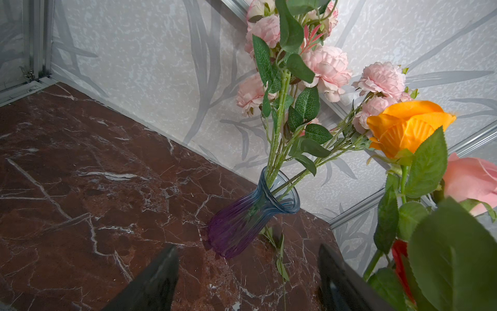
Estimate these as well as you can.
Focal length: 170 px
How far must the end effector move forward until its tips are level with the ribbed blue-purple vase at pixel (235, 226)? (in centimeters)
Approx. 21.0 centimeters.

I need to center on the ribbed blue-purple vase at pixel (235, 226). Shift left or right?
Left.

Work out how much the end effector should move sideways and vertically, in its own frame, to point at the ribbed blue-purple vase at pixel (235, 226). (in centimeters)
2.3 centimeters to the left, 20.8 centimeters down.

